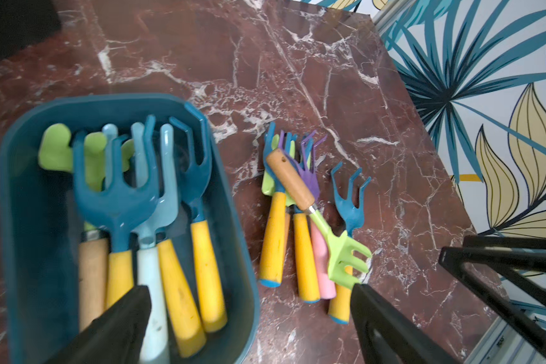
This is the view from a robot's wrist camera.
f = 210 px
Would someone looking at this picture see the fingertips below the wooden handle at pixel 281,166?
yes

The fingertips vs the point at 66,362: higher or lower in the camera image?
higher

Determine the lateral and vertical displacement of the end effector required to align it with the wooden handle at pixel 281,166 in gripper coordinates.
right: 1.5 inches and down: 0.9 inches

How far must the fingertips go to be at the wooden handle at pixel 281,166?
about 7.0 inches

